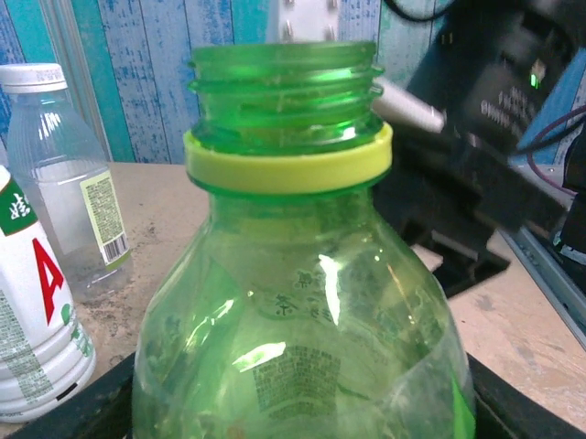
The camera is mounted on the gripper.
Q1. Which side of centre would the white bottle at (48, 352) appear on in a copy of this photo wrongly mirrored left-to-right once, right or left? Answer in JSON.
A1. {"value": "right"}

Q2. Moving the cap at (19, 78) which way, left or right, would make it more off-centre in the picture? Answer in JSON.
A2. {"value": "left"}

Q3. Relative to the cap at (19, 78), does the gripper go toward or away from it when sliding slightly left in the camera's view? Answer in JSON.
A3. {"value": "toward"}

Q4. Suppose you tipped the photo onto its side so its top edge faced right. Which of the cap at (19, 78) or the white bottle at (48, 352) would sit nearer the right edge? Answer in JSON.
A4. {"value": "the cap"}

